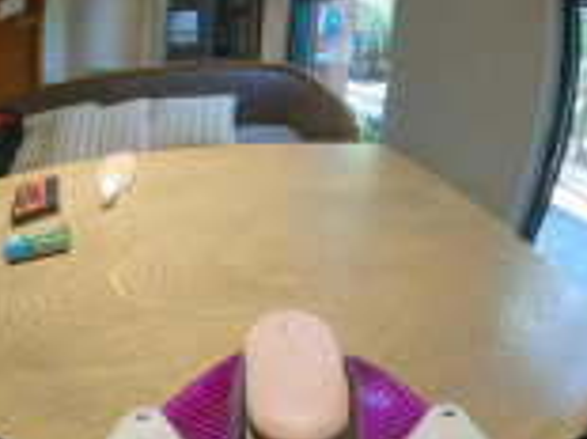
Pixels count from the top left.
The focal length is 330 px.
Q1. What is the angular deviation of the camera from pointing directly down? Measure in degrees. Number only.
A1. 61

